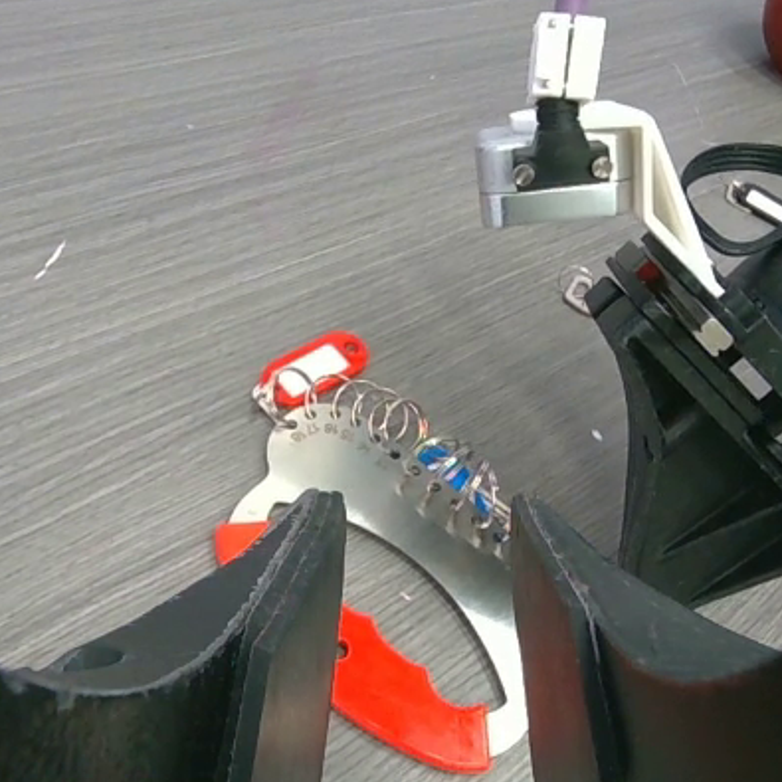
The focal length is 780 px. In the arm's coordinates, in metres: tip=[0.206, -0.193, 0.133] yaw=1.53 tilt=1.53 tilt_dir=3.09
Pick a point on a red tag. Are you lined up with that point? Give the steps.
Red tag: pixel (313, 369)
Going straight down, the gripper lands at: (349, 705)
Gap right in the image ≈ -0.024 m
Gap up in the image ≈ 0.129 m
Image right, in the arm's axes = (cos(yaw), sin(yaw)) = (cos(1.53), sin(1.53)) = (0.041, 0.999)
Image up, in the arm's axes = (-sin(yaw), cos(yaw)) = (-0.999, 0.041)
Move = gap right * image right + gap up * image up = -0.024 * (0.041, 0.999) + 0.129 * (-0.999, 0.041) = (-0.130, -0.019) m
Goal = tip + move = (0.206, -0.193) + (-0.130, -0.019) = (0.076, -0.212) m
Distance to move = sqrt((-0.130)^2 + (-0.019)^2) = 0.131 m
Lined up (within 0.02 m)? 0.131 >= 0.02, so no
